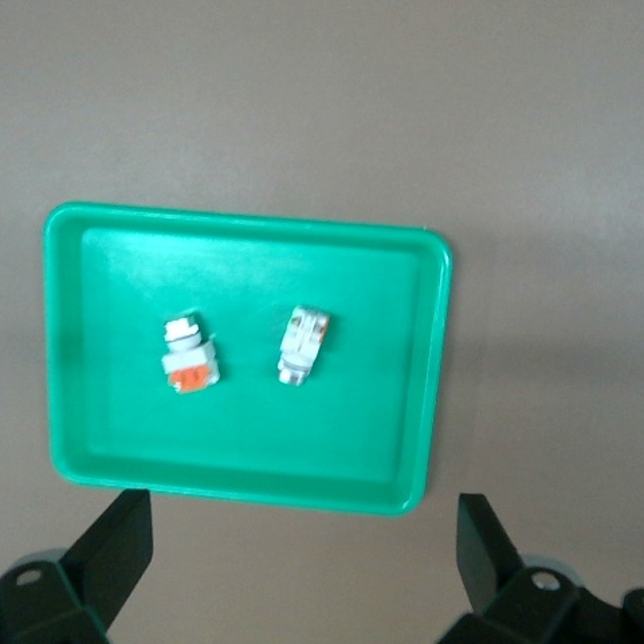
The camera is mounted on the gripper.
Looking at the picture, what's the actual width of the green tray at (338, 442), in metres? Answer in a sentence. Measured across, the green tray at (338, 442) comes to 0.336 m.
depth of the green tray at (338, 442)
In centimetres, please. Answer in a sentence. In this image, the depth of the green tray at (338, 442) is roughly 47.9 cm.
